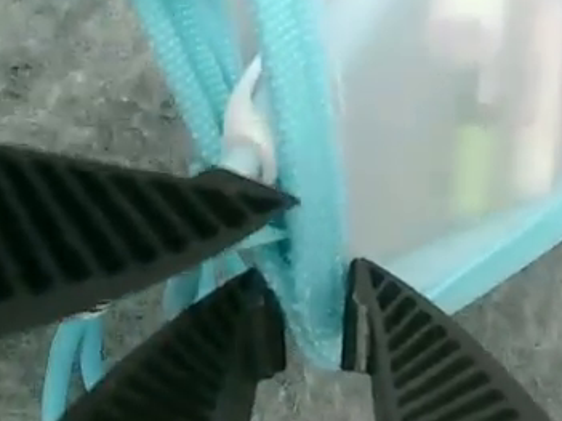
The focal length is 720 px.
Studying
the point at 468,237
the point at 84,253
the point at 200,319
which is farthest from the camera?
the point at 468,237

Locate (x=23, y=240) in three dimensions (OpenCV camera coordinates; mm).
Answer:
(-30, 3, 89)

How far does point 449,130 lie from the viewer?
221 mm

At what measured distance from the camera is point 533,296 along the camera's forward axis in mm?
231

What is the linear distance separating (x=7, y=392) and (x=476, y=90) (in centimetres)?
15.9

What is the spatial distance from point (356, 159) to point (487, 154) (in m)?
0.043

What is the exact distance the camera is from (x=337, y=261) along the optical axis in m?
0.129

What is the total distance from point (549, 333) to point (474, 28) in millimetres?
102

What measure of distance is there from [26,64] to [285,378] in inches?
4.61

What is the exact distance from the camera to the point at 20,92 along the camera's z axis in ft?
0.703

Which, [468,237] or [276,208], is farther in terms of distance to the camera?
[468,237]

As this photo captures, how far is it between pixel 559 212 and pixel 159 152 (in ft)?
0.423

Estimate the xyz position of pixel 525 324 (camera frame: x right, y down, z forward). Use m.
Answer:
(0.079, 0.037, 0.229)

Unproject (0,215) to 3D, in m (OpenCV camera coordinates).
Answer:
(-0.032, 0.000, 0.088)

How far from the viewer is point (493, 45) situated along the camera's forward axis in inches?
8.90

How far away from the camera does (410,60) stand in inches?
8.67

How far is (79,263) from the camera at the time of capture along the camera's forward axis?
94 millimetres

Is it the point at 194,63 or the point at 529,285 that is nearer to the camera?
the point at 194,63

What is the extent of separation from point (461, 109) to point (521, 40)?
0.113ft

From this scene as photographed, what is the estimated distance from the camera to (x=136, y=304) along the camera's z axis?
210mm

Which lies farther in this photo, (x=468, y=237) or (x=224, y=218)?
(x=468, y=237)

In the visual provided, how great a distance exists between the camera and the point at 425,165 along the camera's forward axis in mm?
220

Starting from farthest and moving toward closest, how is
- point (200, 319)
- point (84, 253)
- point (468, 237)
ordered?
1. point (468, 237)
2. point (200, 319)
3. point (84, 253)
